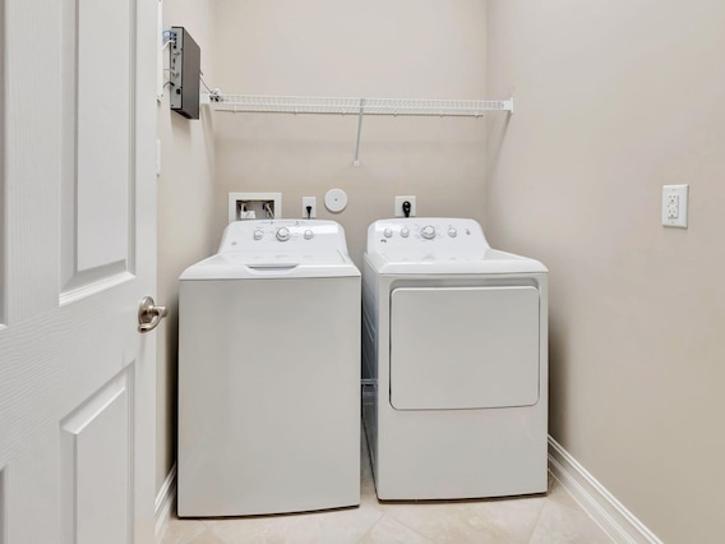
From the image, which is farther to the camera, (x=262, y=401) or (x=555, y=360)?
(x=555, y=360)

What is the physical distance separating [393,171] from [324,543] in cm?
174

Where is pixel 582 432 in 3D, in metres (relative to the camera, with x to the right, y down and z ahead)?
(0.79, 0.57, 1.66)

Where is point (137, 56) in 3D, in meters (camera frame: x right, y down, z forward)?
(-0.42, -0.40, 0.84)

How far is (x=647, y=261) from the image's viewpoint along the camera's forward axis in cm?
133

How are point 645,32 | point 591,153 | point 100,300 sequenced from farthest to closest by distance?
point 591,153, point 645,32, point 100,300

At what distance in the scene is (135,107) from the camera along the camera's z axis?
84 cm

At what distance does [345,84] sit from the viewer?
7.77 feet

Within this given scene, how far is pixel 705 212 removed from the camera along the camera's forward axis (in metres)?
1.15

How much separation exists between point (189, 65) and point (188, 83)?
0.07m

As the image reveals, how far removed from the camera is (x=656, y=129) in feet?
4.26

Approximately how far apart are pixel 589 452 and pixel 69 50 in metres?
1.82

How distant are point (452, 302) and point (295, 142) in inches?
50.2

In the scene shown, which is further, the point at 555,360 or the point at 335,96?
the point at 335,96

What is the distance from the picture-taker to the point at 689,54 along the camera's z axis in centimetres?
118

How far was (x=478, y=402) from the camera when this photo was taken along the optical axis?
63.4 inches

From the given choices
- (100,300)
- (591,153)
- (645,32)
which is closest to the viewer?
(100,300)

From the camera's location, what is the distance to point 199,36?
77.1 inches

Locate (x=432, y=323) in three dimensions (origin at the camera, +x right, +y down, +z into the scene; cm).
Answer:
(24, 18, 159)

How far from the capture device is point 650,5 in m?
1.31

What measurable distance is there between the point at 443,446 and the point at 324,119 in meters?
1.67

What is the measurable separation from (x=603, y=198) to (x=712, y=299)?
0.51 m

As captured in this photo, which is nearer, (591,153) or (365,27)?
(591,153)
